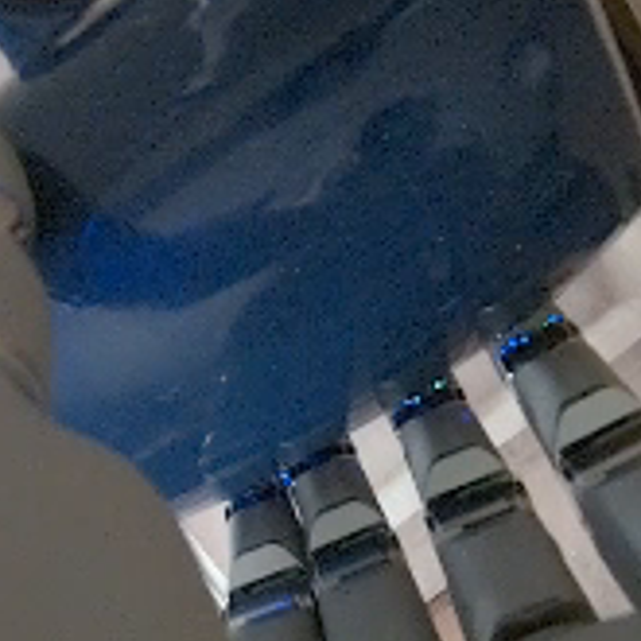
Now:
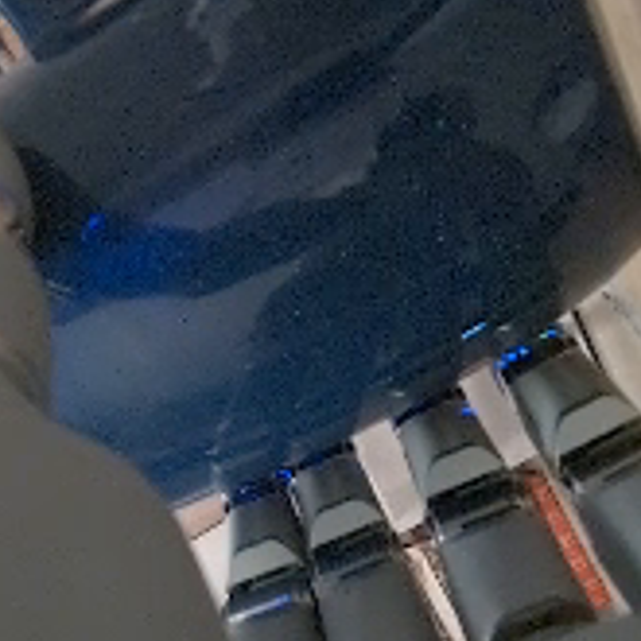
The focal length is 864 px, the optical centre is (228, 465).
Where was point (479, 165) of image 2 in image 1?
moved
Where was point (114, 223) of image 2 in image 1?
moved
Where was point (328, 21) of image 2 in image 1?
moved
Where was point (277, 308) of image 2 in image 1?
moved
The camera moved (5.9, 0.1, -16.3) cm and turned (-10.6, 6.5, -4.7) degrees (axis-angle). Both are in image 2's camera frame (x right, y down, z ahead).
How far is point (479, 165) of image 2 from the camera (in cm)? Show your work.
Match in image 1: it moved, so can't triangulate
Estimated depth ≈ 11.2 cm
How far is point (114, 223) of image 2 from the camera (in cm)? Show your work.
Match in image 1: it moved, so can't triangulate
Estimated depth ≈ 11.3 cm
